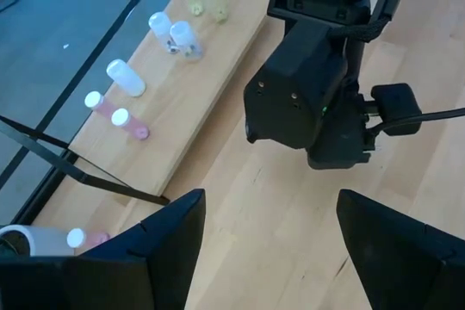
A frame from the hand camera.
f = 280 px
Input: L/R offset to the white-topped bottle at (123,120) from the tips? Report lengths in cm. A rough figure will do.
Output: 18 centimetres to the left, roughly.
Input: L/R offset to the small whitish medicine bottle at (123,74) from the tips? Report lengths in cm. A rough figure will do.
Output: 20 centimetres to the left, roughly.
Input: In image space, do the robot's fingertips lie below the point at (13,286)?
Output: No.
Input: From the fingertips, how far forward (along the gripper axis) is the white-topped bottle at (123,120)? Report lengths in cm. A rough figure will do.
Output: 29 centimetres.
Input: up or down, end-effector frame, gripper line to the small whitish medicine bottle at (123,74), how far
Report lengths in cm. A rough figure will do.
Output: It's 3 centimetres up.
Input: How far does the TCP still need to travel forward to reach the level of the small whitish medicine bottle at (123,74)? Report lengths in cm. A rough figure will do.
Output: About 35 centimetres, forward only.
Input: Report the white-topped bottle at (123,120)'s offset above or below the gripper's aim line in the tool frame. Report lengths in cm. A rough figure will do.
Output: The gripper should go 3 centimetres down.
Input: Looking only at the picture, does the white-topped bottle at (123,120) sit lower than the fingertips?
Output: No.
